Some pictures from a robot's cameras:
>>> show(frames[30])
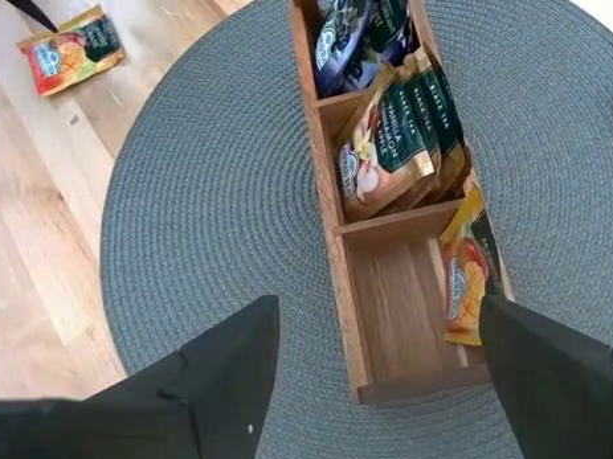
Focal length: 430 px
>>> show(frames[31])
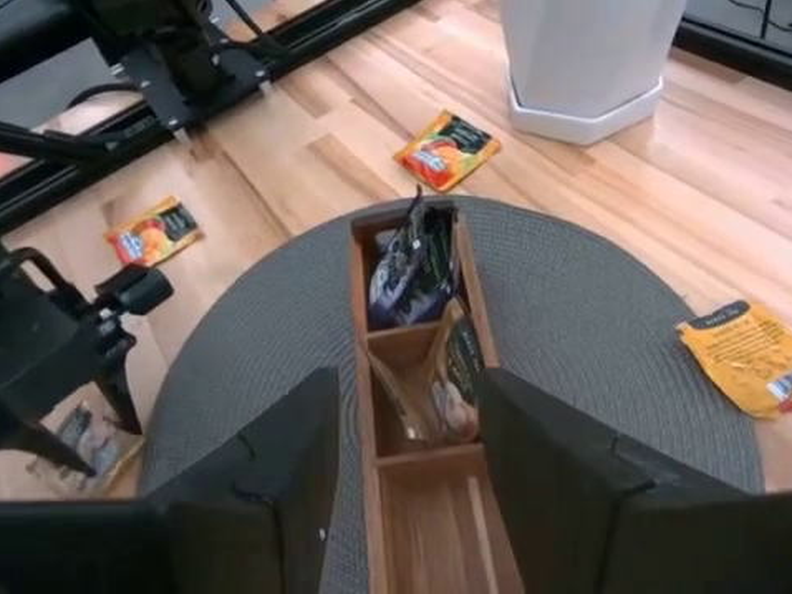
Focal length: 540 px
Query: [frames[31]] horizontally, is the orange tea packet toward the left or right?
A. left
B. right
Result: B. right
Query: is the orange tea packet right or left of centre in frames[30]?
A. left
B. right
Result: B. right
